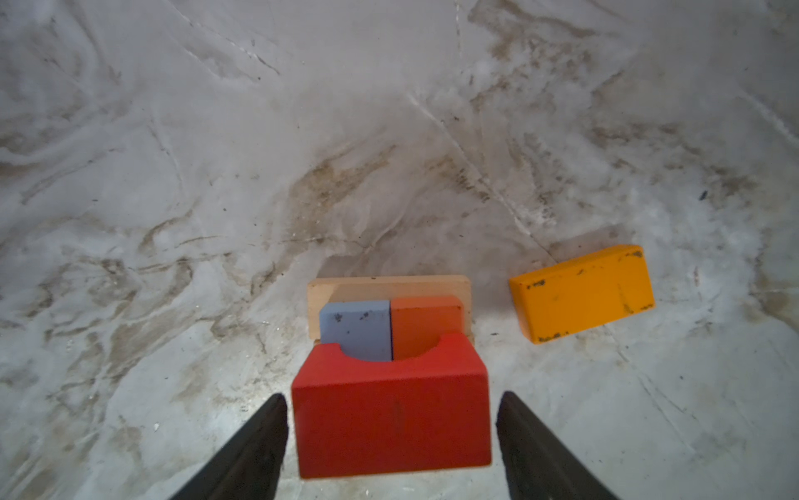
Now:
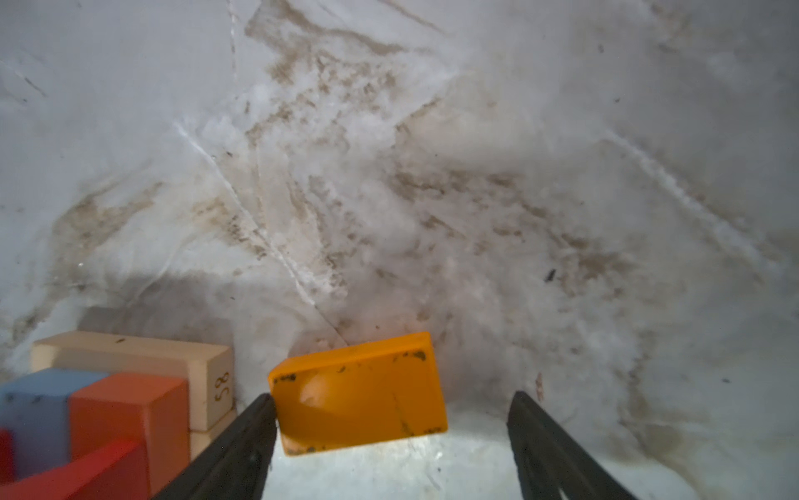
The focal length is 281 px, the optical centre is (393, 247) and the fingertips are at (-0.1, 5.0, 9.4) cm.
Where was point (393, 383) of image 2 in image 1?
[618, 277]
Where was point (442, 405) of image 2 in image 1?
[651, 288]
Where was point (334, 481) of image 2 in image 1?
[547, 369]
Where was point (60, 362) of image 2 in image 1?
[337, 297]
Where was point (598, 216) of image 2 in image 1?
[734, 151]
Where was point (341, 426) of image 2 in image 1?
[579, 314]
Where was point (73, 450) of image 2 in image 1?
[395, 351]
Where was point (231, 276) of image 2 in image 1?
[459, 218]
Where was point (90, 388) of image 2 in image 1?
[397, 304]
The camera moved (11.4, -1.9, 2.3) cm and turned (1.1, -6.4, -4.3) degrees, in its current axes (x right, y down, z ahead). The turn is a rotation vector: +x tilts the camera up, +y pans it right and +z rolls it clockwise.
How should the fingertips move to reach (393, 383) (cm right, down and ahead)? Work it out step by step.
Match in image 1: (618, 277)
Lens distortion: small
Corrected for the turn = (618, 277) rotated by (-1.1, 6.4, 4.3) degrees = (672, 306)
Shift in x = 672 - 393 = 279 px
Pixels from centre = 672 - 393 = 279 px
Depth = (focal length · move right - pixels from centre · move ahead) / shift = (281 · 11.4 - 279 · 2.3) / 279 = (3203.4 - 641.7) / 279 = 2561.7 / 279 = 9.2 cm
Right of the camera ≈ 0.0 cm
Down from the camera ≈ 4.2 cm
Offset = (right, down, depth) - fingertips = (0.0, 4.2, 9.2) - (-0.1, 5.0, 9.4) = (0.1, -0.8, -0.2) cm
Between the fingers? yes
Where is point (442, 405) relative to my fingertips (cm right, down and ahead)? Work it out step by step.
Match in image 1: (651, 288)
Lens distortion: small
Corrected for the turn = (651, 288) rotated by (-1.1, 6.4, 4.3) degrees = (712, 322)
Shift in x = 712 - 442 = 270 px
Pixels from centre = 712 - 393 = 319 px
Depth = (focal length · move right - pixels from centre · move ahead) / shift = (281 · 11.4 - 319 · 2.3) / 270 = (3203.4 - 733.7) / 270 = 2469.7 / 270 = 9.1 cm
Right of the camera ≈ 1.6 cm
Down from the camera ≈ 4.8 cm
Offset = (right, down, depth) - fingertips = (1.6, 4.8, 9.1) - (-0.1, 5.0, 9.4) = (1.7, -0.2, -0.3) cm
Between the fingers? yes
